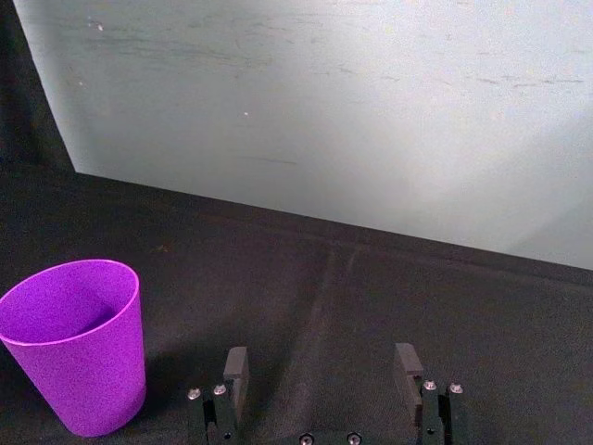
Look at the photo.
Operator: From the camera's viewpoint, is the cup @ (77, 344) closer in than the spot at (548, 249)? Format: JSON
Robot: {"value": true}
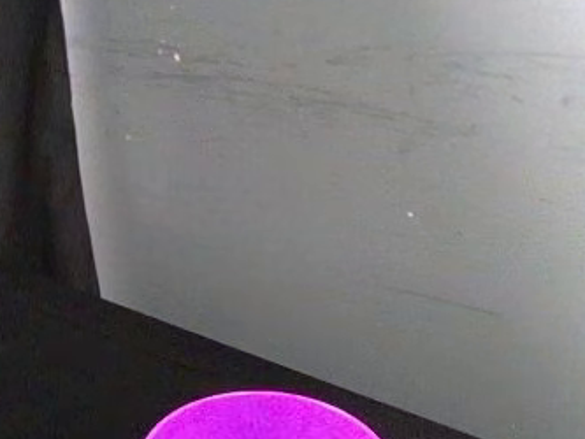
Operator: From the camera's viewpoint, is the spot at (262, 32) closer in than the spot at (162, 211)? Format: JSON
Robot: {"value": true}
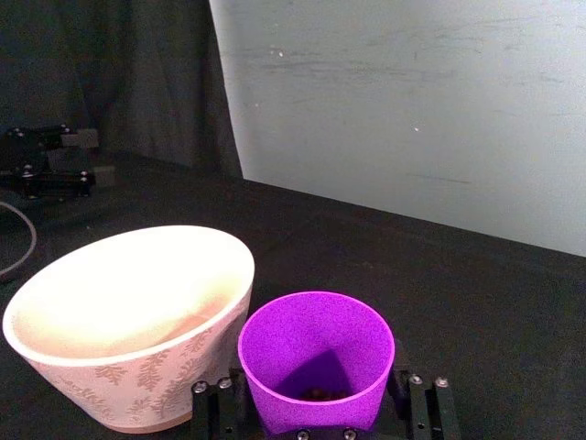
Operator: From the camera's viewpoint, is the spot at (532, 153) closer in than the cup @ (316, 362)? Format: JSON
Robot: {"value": false}
